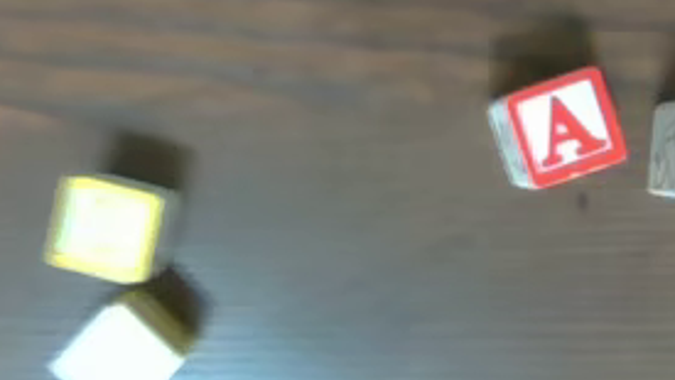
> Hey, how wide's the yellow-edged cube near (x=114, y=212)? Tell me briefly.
The width across the yellow-edged cube near (x=114, y=212) works out to 0.035 metres.
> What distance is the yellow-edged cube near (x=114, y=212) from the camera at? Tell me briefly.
From the viewpoint of this photo, the yellow-edged cube near (x=114, y=212) is 0.257 metres away.
